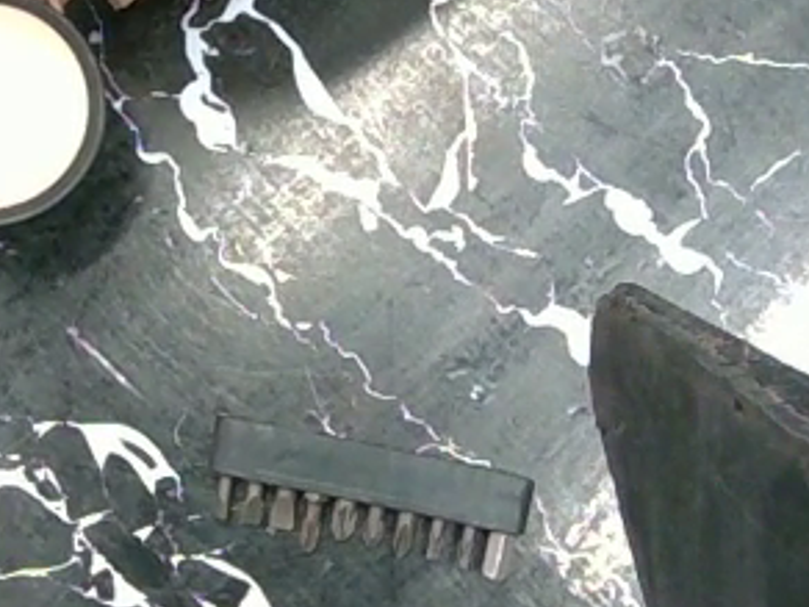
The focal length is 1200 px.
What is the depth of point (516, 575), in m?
0.288
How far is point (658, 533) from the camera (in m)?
0.126
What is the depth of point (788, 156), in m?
0.302
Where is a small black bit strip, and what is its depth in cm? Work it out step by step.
Pixel: (308, 483)
Endpoints: (213, 473), (523, 532)
Apparent span = sqrt((523 - 213)^2 + (532 - 473)^2) = 316 px
Physical span ≈ 7.5 cm
Distance from the camera = focal length * physical span / apparent span = 1200 * 7.5 / 316 = 28.5 cm
